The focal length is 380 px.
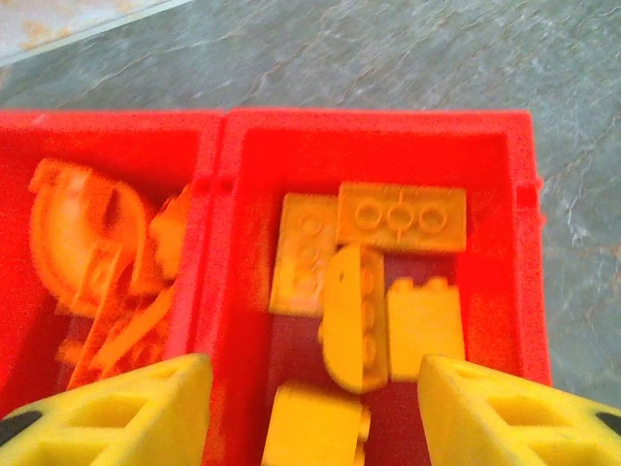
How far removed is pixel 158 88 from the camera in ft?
0.861

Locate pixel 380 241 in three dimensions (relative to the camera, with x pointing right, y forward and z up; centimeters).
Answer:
(3.3, 19.0, -0.6)

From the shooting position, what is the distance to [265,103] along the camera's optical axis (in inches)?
9.78

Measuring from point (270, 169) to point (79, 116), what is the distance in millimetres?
87

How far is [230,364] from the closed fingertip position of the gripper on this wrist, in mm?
63

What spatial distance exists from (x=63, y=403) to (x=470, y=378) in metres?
0.078

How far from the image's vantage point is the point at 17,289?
0.614 feet

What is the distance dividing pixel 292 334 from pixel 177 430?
0.444 ft

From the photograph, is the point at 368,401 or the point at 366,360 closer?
the point at 366,360

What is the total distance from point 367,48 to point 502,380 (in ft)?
0.757

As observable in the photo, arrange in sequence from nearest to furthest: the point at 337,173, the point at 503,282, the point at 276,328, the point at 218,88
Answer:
the point at 503,282 < the point at 337,173 < the point at 276,328 < the point at 218,88

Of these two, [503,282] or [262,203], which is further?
[262,203]

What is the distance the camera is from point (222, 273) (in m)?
0.139

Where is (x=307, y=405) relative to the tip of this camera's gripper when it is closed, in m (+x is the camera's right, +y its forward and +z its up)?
(-0.004, 0.071, -0.041)

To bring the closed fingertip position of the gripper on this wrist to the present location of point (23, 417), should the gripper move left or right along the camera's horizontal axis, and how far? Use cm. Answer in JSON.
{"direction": "left", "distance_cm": 4.9}

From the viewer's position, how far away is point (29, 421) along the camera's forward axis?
0.061m

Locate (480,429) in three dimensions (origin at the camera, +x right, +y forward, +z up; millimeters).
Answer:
(27, 61, -33)

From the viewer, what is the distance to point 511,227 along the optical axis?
0.134 m

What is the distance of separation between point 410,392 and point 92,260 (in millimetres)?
168

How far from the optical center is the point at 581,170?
212 mm

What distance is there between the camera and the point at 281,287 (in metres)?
0.199

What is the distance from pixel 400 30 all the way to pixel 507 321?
0.203 m

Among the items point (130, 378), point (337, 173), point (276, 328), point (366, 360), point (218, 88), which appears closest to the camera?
point (130, 378)

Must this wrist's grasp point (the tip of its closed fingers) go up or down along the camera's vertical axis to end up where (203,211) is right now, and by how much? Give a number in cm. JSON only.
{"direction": "up", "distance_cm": 4.2}

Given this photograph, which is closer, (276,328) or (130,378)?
(130,378)

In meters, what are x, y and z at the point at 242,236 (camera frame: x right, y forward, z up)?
(-0.029, 0.153, -0.003)

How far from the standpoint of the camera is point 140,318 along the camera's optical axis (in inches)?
6.71
